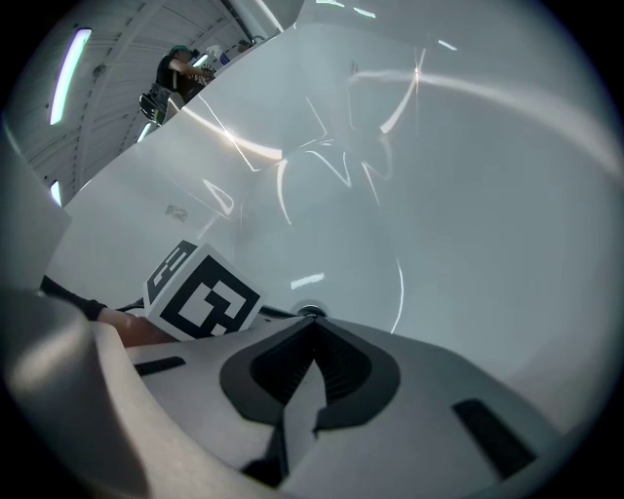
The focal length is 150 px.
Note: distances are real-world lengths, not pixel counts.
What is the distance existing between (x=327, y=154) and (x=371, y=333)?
47.1 centimetres

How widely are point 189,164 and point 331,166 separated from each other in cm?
48.1

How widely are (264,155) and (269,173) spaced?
137mm

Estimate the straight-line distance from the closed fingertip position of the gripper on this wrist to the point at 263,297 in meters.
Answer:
0.036

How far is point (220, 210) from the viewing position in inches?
16.46

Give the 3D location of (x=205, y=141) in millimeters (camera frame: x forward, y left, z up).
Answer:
(456, 456, 446)

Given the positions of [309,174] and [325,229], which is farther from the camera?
[309,174]

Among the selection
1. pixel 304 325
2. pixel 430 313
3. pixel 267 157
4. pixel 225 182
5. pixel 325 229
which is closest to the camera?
pixel 304 325

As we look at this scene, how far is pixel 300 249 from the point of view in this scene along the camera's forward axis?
291 millimetres

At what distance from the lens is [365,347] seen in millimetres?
63

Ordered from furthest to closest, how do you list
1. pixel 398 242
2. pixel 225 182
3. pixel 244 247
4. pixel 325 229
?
pixel 225 182
pixel 244 247
pixel 325 229
pixel 398 242

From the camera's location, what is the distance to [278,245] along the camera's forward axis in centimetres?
32.6

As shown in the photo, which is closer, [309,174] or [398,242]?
[398,242]

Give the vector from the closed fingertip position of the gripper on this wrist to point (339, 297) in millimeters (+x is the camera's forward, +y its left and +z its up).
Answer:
(104, -46, -22)

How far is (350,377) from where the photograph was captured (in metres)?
0.063

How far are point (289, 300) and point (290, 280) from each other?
0.125 ft

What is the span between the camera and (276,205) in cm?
40.8

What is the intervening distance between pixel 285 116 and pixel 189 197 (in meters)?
0.487

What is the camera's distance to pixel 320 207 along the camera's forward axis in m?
0.317

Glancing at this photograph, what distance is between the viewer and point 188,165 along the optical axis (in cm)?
37.4

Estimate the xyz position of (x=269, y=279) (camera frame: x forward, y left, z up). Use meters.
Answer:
(0.292, 0.090, -0.065)

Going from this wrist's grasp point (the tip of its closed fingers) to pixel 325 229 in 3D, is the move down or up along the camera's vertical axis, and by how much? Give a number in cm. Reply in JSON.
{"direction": "up", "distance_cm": 8.8}

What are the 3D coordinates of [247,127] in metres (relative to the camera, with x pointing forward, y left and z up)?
(0.522, 0.300, 0.544)

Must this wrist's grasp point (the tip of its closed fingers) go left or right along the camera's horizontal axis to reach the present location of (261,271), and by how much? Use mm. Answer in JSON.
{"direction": "left", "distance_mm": 107}

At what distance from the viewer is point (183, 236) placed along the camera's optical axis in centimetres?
28.8

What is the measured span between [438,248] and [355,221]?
5.41 inches

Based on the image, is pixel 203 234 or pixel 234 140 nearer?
pixel 203 234
